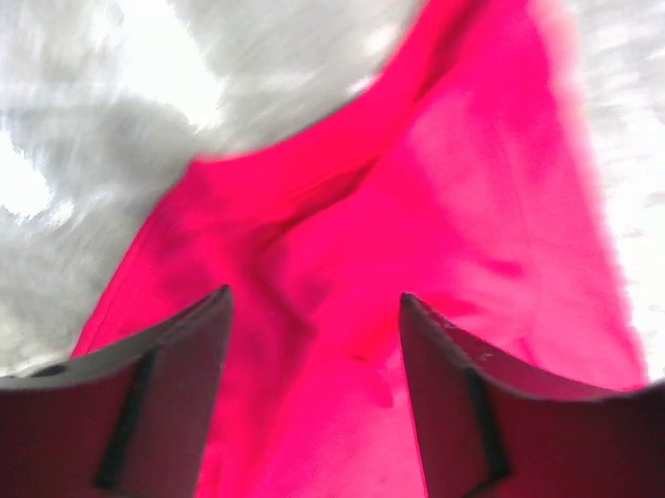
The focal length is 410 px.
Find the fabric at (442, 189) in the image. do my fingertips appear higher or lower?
lower

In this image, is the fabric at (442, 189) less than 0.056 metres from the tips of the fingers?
nope

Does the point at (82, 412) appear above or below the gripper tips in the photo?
below

